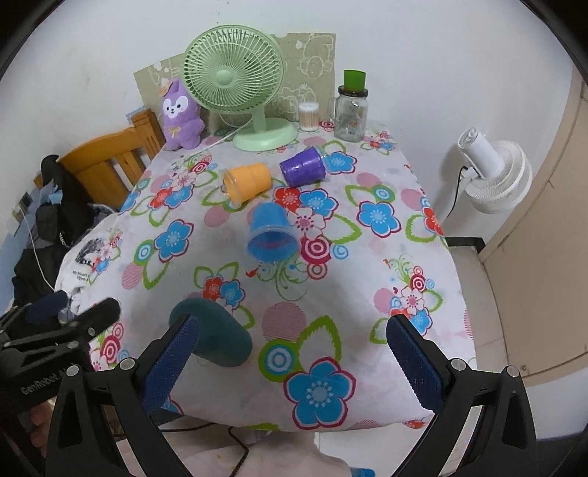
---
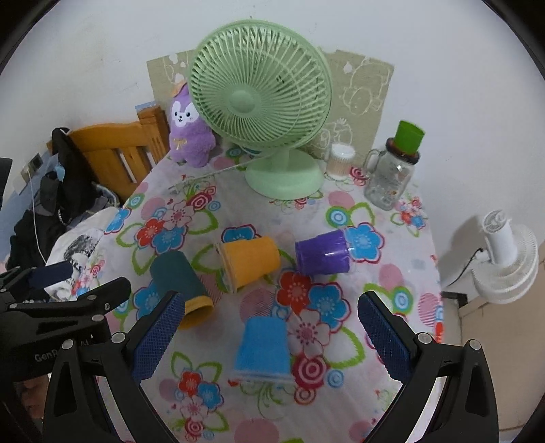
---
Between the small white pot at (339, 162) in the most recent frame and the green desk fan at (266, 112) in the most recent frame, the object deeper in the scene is the small white pot.
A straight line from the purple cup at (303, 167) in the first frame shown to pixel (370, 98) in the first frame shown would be 39.3 cm long.
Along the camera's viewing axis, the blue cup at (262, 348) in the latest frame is 20.4 cm out.
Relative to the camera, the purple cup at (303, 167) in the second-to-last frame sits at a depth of 38.6 cm.
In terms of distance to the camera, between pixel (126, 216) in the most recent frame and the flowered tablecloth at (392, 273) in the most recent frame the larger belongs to pixel (126, 216) in the most recent frame.
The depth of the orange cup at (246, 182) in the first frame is 36.9 cm.
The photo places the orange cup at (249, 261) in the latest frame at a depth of 27.2 cm.
